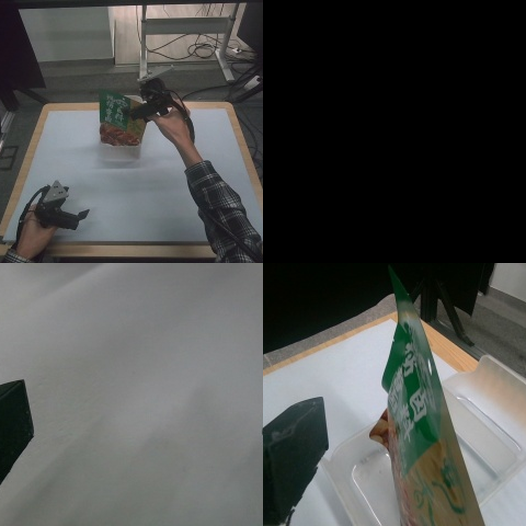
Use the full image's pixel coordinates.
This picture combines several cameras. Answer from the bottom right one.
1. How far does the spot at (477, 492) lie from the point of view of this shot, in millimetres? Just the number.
284
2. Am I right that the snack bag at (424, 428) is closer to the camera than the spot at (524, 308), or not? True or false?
True.
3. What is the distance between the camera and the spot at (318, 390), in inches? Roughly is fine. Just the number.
16
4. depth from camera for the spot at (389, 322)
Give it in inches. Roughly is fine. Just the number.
20
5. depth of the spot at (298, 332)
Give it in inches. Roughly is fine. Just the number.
55
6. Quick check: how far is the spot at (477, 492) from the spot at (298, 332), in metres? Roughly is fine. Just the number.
1.36
